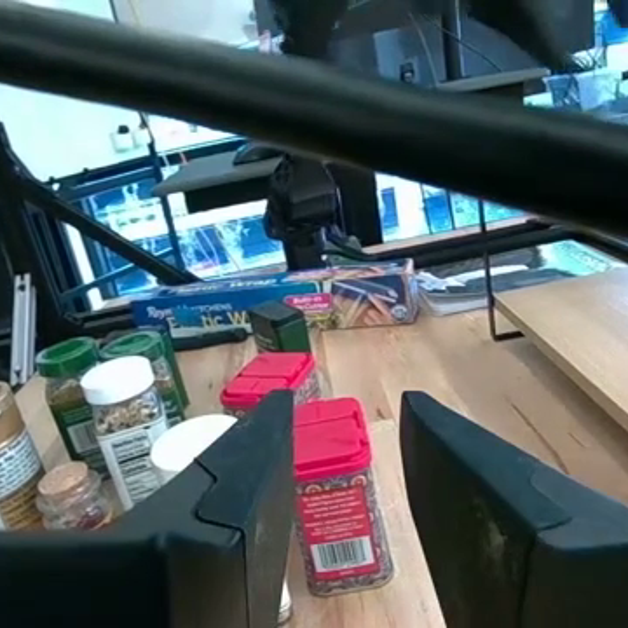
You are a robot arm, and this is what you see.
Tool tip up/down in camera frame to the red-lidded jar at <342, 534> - down
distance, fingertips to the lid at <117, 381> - 266 millimeters
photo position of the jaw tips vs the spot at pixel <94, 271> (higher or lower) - lower
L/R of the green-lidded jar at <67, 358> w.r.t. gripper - left
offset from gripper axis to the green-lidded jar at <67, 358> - left: 177 millimeters / down: 115 millimeters
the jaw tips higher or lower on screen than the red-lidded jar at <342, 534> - higher
